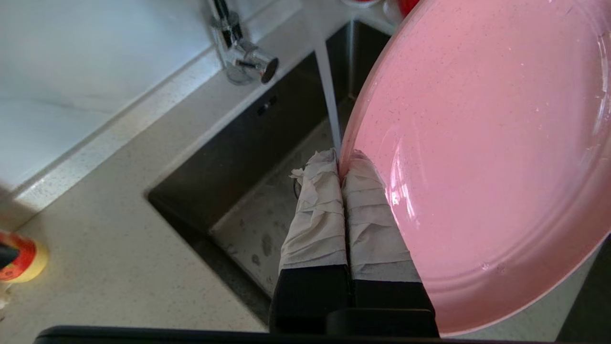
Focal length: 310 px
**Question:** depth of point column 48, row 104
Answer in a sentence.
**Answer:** The depth of point column 48, row 104 is 41.5cm.

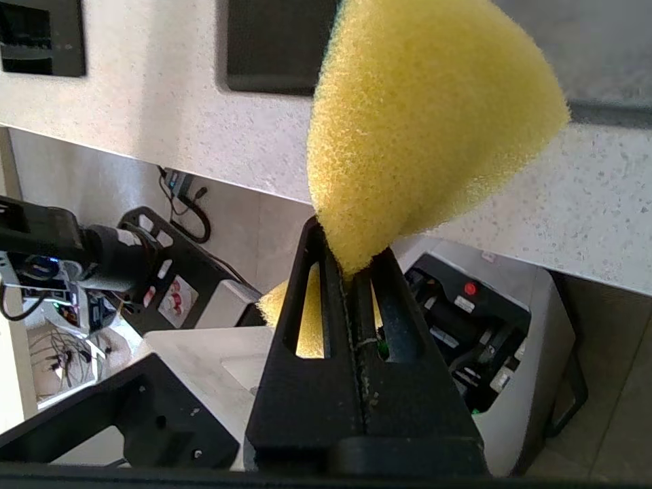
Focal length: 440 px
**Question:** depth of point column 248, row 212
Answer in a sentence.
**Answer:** The depth of point column 248, row 212 is 170.7cm.

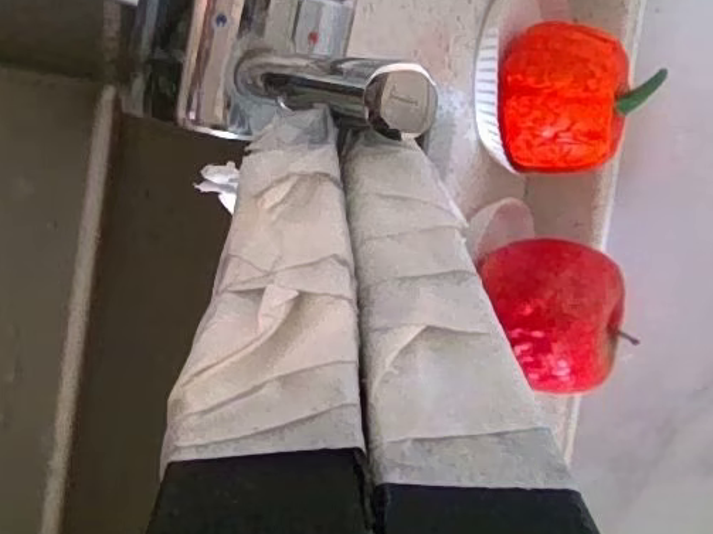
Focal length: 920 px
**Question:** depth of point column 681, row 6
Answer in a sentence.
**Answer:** The depth of point column 681, row 6 is 52.8cm.

